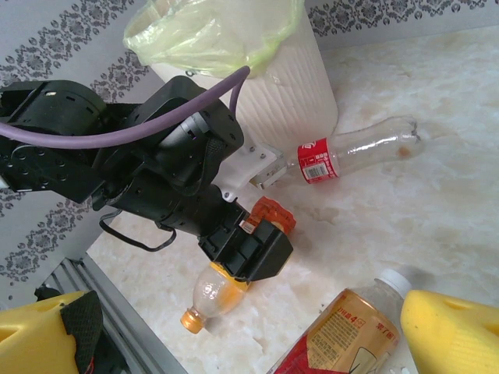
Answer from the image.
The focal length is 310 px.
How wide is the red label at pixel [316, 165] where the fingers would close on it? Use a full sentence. Side to side, the width of the red label at pixel [316, 165] is about 1.7 inches.
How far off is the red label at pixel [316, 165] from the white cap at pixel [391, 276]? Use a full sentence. The red label at pixel [316, 165] lies at a distance from the white cap at pixel [391, 276] of about 7.6 inches.
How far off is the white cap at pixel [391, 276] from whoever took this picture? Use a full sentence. Looking through the camera, the white cap at pixel [391, 276] is about 11.8 inches away.
